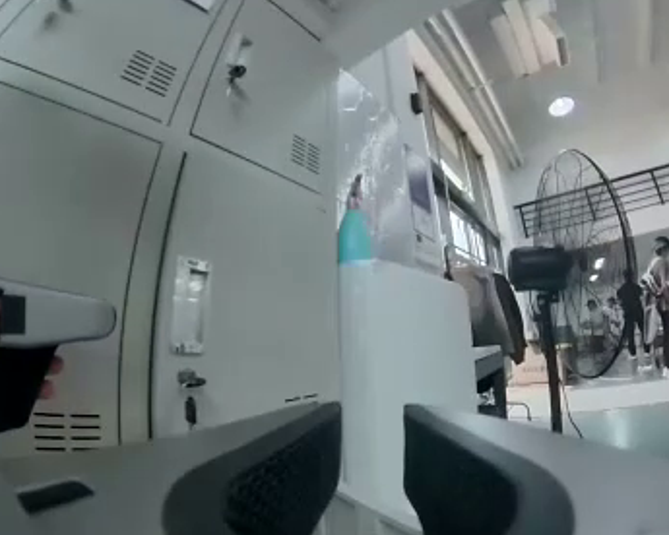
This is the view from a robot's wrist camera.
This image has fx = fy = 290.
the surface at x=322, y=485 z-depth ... 3.8 in
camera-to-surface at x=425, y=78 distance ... 142.9 in
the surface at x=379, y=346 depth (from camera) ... 19.6 in
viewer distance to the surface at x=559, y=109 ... 155.6 in
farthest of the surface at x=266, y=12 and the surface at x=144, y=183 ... the surface at x=266, y=12
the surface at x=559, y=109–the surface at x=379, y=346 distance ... 238.2 in
